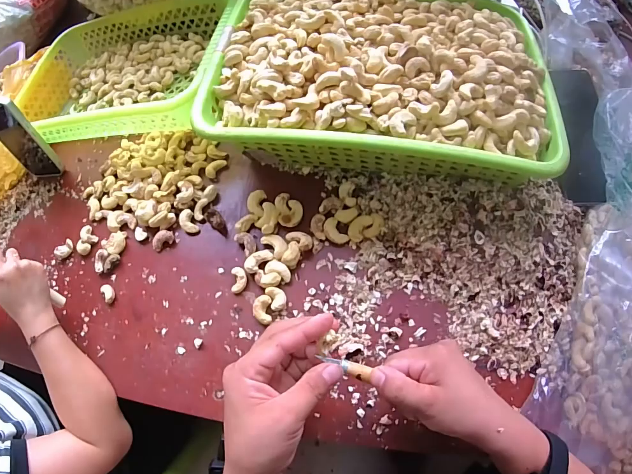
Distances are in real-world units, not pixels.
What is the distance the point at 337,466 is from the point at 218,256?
270 millimetres

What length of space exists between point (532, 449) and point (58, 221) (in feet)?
1.90

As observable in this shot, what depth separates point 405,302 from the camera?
13.72 inches

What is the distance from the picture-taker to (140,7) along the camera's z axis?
49.1cm

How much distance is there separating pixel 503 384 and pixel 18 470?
1.491 ft

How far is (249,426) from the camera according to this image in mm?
224

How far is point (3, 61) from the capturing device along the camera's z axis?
559mm

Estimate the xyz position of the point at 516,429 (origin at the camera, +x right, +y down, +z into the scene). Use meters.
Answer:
(0.156, 0.131, 0.238)

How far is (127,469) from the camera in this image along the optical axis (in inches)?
15.78

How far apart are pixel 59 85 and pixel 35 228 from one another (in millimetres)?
260

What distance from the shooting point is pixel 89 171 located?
0.47m

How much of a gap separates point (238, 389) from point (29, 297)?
0.24 m

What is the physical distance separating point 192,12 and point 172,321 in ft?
1.44

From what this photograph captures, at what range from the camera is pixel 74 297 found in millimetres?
386

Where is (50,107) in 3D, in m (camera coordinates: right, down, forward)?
(-0.407, -0.231, 0.501)

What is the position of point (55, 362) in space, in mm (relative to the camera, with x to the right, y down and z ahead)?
(-251, 116, 304)

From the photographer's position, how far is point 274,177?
418 mm

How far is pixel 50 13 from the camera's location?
0.62m
